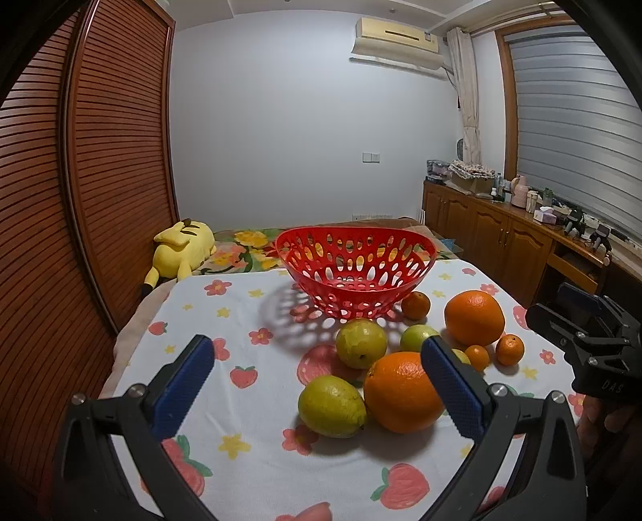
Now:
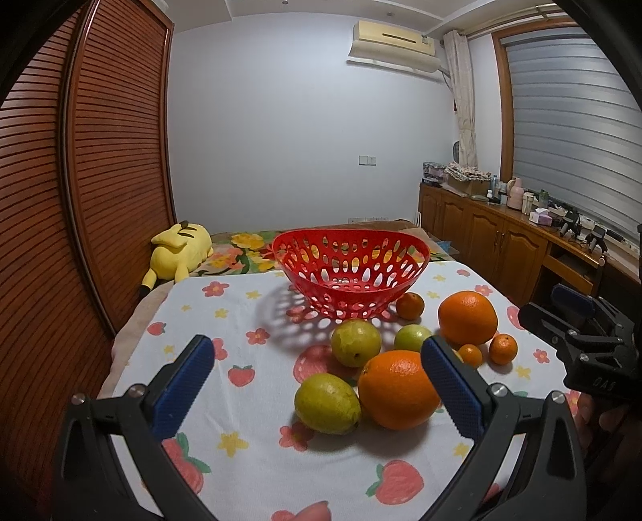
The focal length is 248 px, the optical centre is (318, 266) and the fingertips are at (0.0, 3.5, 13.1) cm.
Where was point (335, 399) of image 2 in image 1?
[340, 402]
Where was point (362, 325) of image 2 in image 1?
[367, 325]
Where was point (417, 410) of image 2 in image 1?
[424, 413]
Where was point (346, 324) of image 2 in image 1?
[352, 324]
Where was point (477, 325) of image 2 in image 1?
[484, 325]
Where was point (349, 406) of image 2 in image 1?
[355, 410]
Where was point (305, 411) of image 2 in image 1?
[309, 414]
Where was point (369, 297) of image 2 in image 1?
[374, 297]
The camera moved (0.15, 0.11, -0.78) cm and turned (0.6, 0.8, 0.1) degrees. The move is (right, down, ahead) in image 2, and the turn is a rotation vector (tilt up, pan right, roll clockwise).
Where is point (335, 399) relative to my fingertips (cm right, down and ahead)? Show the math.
Match in image 1: (340, 402)
Lens distortion: too large to triangulate
Estimated depth ≈ 19.7 cm
Right of the camera ≈ 1.5 cm
Down from the camera ≈ 11.9 cm
Offset = (right, down, depth) - fingertips = (1.5, 11.9, 19.7) - (0.0, 3.5, 13.1) = (1.5, 8.4, 6.6) cm
If I closed now, would that point be between the fingertips? no
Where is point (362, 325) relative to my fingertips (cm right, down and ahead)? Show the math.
Match in image 1: (367, 325)
Lens distortion: small
Without the rotation = (367, 325) rotated by (-0.6, -0.8, -0.1) degrees = (364, 328)
Disparity in y = 328 - 325 = 3 px, too small to triangulate
Estimated depth ≈ 28.1 cm
Right of the camera ≈ 5.2 cm
Down from the camera ≈ 7.0 cm
Offset = (right, down, depth) - fingertips = (5.2, 7.0, 28.1) - (0.0, 3.5, 13.1) = (5.2, 3.5, 15.0) cm
If I closed now, would that point be between the fingertips? no
